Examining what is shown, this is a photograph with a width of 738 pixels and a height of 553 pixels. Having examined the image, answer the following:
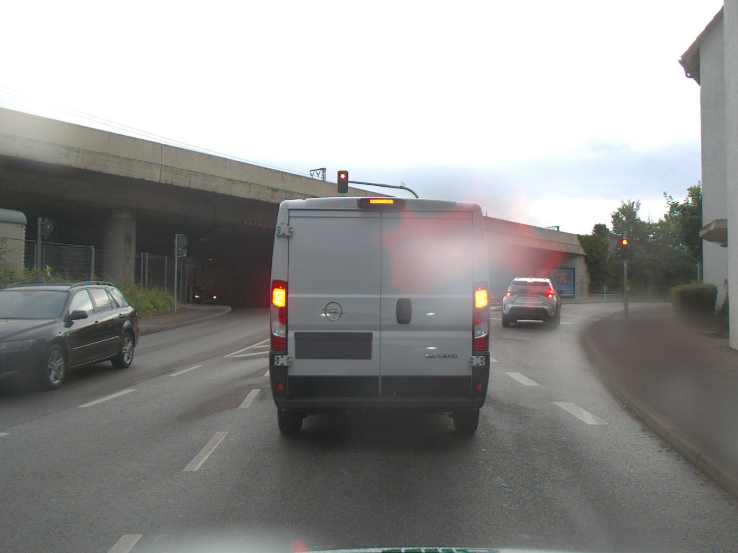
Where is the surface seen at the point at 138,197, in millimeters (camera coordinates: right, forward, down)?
(-11334, 37169, -3720)

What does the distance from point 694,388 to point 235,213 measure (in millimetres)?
34732

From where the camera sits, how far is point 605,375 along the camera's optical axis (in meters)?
11.8

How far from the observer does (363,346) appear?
672cm

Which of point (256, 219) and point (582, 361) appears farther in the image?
point (256, 219)

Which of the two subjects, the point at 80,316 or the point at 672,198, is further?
the point at 672,198

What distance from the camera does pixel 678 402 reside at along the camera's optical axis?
864 centimetres

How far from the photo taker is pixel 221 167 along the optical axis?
3784 centimetres

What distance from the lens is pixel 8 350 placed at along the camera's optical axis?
415 inches

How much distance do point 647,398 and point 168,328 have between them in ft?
56.9

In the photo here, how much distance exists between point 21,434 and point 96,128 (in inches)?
1086

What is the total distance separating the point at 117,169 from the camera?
33.5m

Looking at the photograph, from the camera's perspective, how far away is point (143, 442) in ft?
23.5

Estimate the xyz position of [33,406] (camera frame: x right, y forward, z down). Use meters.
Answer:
(-4.19, 9.52, 1.55)

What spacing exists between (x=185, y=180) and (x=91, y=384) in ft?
85.9

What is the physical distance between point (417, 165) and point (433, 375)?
29.9m

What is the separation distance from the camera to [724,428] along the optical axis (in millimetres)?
7014

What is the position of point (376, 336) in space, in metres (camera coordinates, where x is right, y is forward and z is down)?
(0.07, 6.73, 0.51)

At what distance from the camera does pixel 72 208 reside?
38.0 meters

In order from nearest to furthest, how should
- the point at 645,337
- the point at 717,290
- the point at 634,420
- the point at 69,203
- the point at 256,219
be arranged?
the point at 634,420 < the point at 645,337 < the point at 717,290 < the point at 69,203 < the point at 256,219

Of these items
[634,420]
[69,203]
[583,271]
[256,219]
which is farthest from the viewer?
[583,271]

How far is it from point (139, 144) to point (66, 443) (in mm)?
29071

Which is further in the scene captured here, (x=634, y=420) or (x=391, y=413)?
(x=634, y=420)
